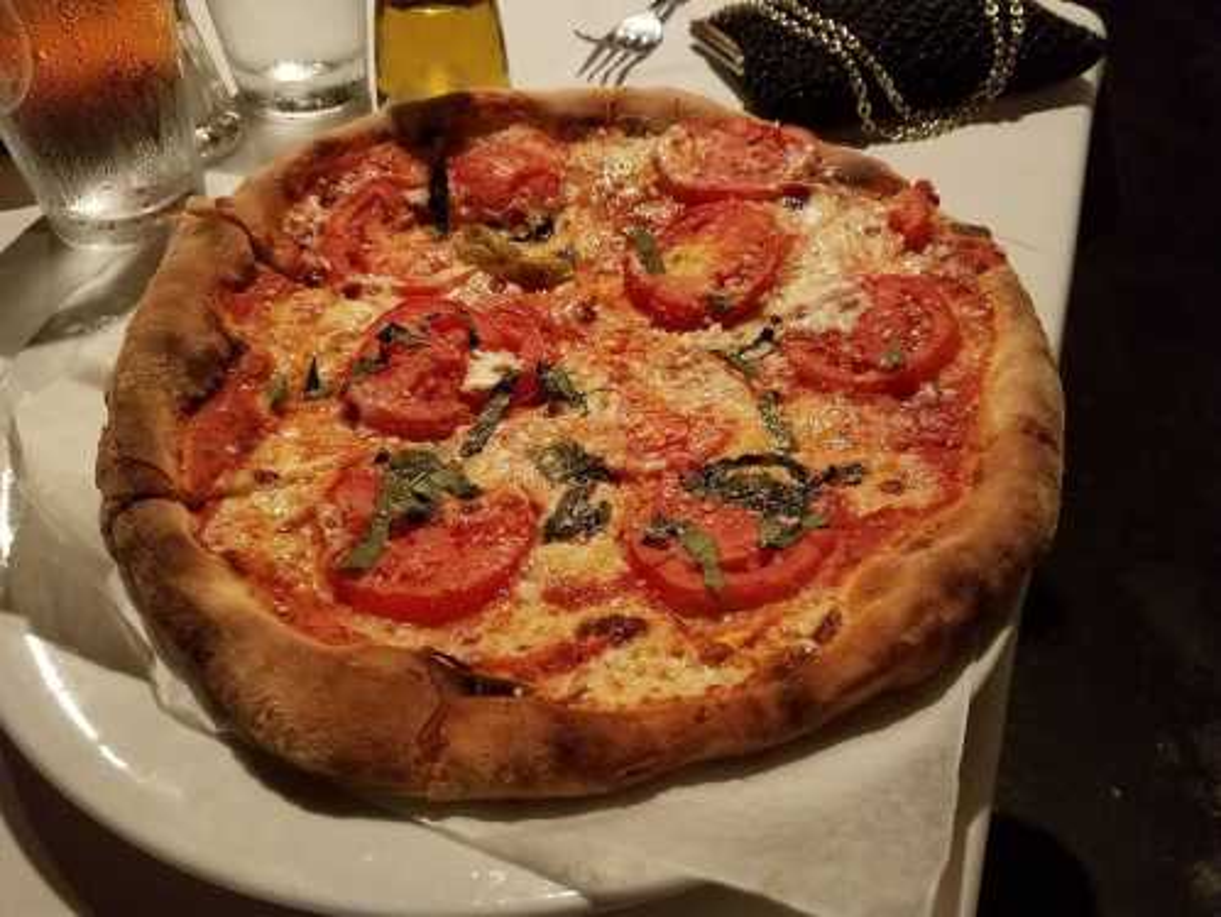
**Guess the length of the sliced tomato topping located at column 429, row 553. Answer in cm. Return JSON.**
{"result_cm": 6.1}

**What's the minimum gripper opening that fits around the baked pizza crust, in cm? Return JSON.**
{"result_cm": 26.4}

**Width across the pizza, please. Answer in cm. Return JSON.**
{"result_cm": 31.5}

**Between the baked pizza crust and the pizza, which is further from where the shot was taken? Return JSON.**
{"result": "pizza"}

**Camera-to-sliced tomato topping located at column 429, row 553 range, in cm? Return JSON.**
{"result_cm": 63.6}

